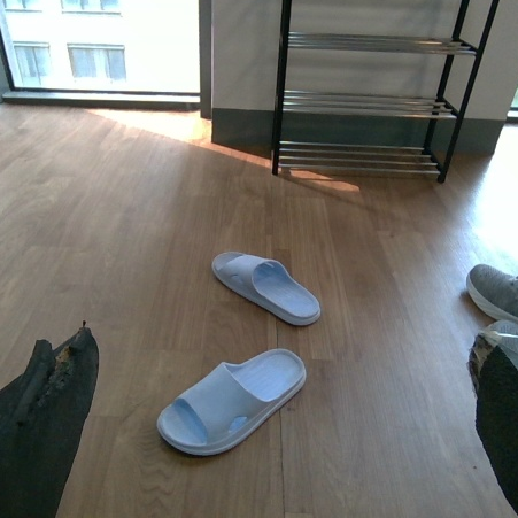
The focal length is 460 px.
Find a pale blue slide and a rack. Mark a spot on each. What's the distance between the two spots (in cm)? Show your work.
Pale blue slide: at (214, 415), depth ≈ 61.2 cm
Rack: at (418, 161), depth ≈ 145.4 cm
Offset in the image plane ≈ 78.4 cm
Depth offset = 145.4 - 61.2 = 84.2 cm
Distance = √(offset in the image plane² + depth offset²) = √(78.4² + 84.2²) = 115.0 cm
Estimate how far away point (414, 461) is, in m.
0.610
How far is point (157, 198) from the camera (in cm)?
121.6
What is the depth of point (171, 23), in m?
1.663
